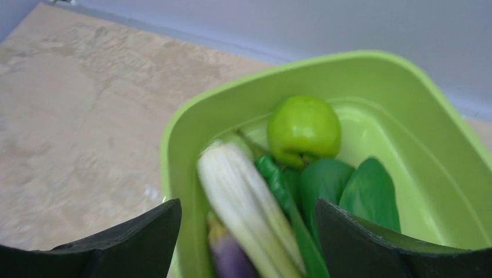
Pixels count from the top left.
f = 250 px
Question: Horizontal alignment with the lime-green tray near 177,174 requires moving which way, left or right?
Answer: left

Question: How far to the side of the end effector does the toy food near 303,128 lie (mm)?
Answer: right: 54 mm

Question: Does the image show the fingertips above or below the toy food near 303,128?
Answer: below

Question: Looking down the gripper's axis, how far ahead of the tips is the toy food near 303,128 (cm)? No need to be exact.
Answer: 10 cm

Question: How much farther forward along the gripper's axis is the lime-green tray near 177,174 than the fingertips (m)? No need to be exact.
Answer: 0.08 m

